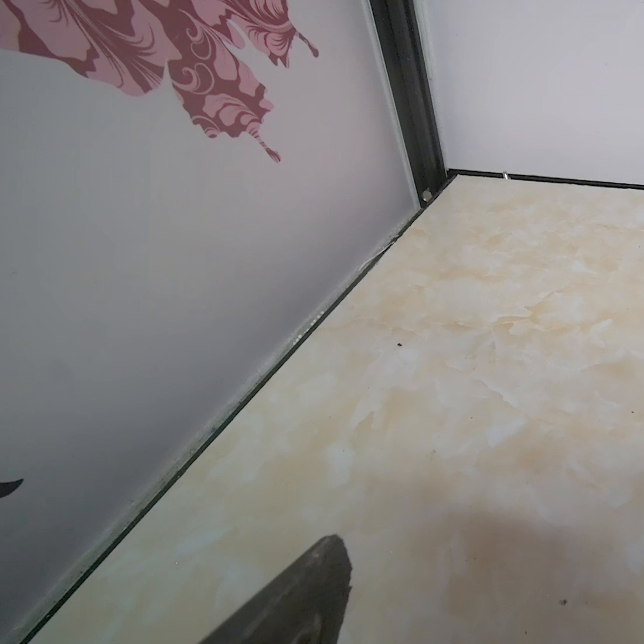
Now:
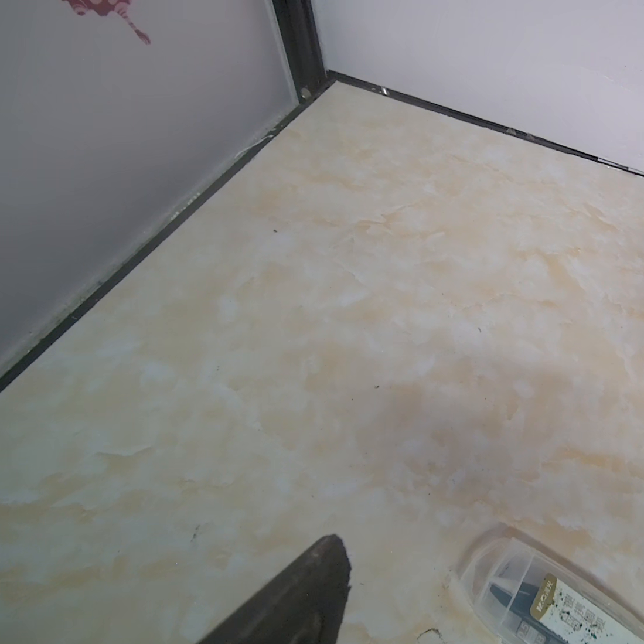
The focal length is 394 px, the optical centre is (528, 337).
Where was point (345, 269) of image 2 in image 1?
[488, 387]
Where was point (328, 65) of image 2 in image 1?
[448, 164]
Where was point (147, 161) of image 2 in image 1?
[271, 284]
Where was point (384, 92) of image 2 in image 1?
[506, 177]
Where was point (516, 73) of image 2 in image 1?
out of view
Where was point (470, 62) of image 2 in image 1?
[605, 122]
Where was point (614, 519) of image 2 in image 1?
out of view
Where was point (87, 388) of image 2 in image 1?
[146, 616]
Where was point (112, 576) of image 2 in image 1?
out of view
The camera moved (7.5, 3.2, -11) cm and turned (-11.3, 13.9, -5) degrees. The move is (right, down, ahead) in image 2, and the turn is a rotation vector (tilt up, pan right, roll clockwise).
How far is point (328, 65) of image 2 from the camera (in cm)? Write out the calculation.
Match in image 1: (448, 164)
Lens distortion: small, but non-square pixels can throw off triangulation
Estimated depth ≈ 49.7 cm
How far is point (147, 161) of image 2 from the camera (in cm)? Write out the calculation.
Match in image 1: (271, 284)
Lens distortion: small, but non-square pixels can throw off triangulation
Estimated depth ≈ 34.8 cm
